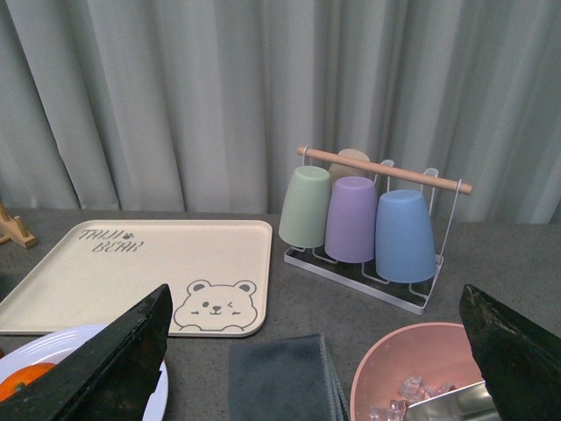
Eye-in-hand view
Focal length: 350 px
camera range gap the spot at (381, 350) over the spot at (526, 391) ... 24.1 centimetres
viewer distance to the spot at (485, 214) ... 69.8 centimetres
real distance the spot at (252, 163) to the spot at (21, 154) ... 45.0 centimetres
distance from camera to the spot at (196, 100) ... 61.1 centimetres
